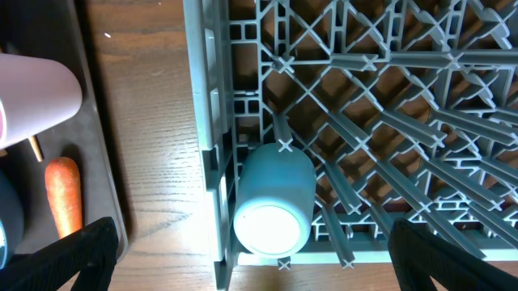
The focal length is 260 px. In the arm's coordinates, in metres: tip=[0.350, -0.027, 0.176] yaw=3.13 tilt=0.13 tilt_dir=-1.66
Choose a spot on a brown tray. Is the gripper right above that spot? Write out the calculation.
Brown tray: at (40, 31)
Spot straight below the gripper: (255, 127)
Gap right in the image ≈ -0.203 m
Gap up in the image ≈ 0.091 m
Image right, in the arm's axes = (cos(yaw), sin(yaw)) = (cos(3.13), sin(3.13)) = (-1.000, 0.012)
Image up, in the arm's axes = (-sin(yaw), cos(yaw)) = (-0.012, -1.000)
Move = gap right * image right + gap up * image up = -0.203 * (-1.000, 0.012) + 0.091 * (-0.012, -1.000) = (0.202, -0.093) m
Goal = tip + move = (0.350, -0.027) + (0.202, -0.093) = (0.552, -0.120) m
Distance to move = sqrt(0.202^2 + (-0.093)^2) = 0.222 m
Lined up (within 0.02 m)? 0.222 >= 0.02, so no
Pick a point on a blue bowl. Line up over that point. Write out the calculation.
Blue bowl: at (14, 217)
Spot straight below the gripper: (255, 127)
Gap right in the image ≈ -0.261 m
Gap up in the image ≈ -0.099 m
Image right, in the arm's axes = (cos(yaw), sin(yaw)) = (cos(3.13), sin(3.13)) = (-1.000, 0.012)
Image up, in the arm's axes = (-sin(yaw), cos(yaw)) = (-0.012, -1.000)
Move = gap right * image right + gap up * image up = -0.261 * (-1.000, 0.012) + (-0.099) * (-0.012, -1.000) = (0.262, 0.096) m
Goal = tip + move = (0.350, -0.027) + (0.262, 0.096) = (0.612, 0.069) m
Distance to move = sqrt(0.262^2 + 0.096^2) = 0.279 m
Lined up already (within 0.02 m)? 0.279 >= 0.02, so no
